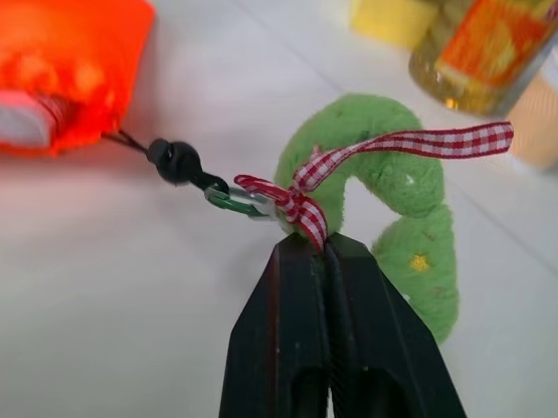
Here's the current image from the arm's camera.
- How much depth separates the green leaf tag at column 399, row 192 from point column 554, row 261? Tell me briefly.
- Around 17.4 cm, I think.
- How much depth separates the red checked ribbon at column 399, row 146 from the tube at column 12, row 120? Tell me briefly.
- Around 6.8 cm, I think.
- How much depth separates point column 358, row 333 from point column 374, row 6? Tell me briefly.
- Around 35.7 cm, I think.
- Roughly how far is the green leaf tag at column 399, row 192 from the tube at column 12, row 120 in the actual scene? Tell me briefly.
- About 16.0 cm apart.
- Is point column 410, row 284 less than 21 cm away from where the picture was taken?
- yep
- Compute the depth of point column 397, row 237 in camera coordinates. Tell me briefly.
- Looks like 10.9 cm.
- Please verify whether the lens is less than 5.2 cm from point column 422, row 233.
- nope
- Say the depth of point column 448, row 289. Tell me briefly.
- Somewhere near 10.9 cm.
